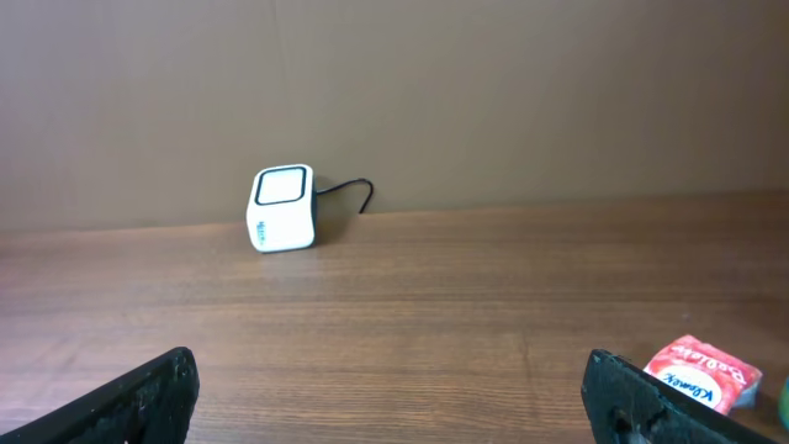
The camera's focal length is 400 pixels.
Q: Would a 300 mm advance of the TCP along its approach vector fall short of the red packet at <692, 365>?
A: Nope
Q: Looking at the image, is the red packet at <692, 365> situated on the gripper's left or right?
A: Easy: right.
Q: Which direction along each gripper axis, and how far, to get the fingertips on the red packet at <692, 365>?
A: Shift 204 mm right, 130 mm down and 134 mm forward.
